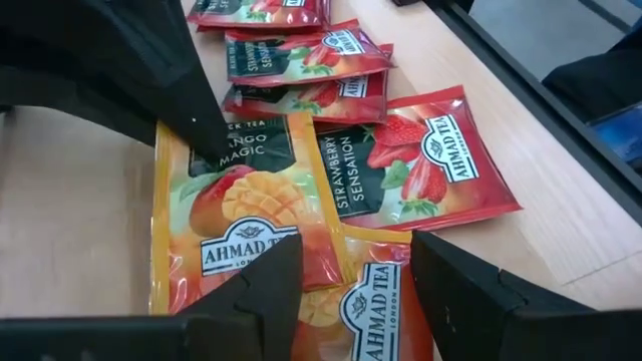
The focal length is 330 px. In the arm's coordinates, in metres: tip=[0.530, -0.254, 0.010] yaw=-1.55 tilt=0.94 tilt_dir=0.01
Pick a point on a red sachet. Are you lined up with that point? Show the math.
Red sachet: at (344, 100)
Spot straight below the gripper: (353, 241)
Offset right in the picture ≈ -0.001 m
Offset up in the picture ≈ 0.062 m
Picture right, in the arm's axes = (cos(yaw), sin(yaw)) = (cos(-1.55), sin(-1.55)) = (0.021, -1.000)
Picture up, in the arm's axes = (-sin(yaw), cos(yaw)) = (1.000, 0.021)
Move = offset right × picture right + offset up × picture up = -0.001 × (0.021, -1.000) + 0.062 × (1.000, 0.021) = (0.062, 0.002) m
Target = tip + move = (0.530, -0.254) + (0.062, 0.002) = (0.592, -0.252) m
Distance to move = √(0.062² + 0.002²) = 0.062 m
Lined up (within 0.02 m)? 0.062 ≥ 0.02, so no
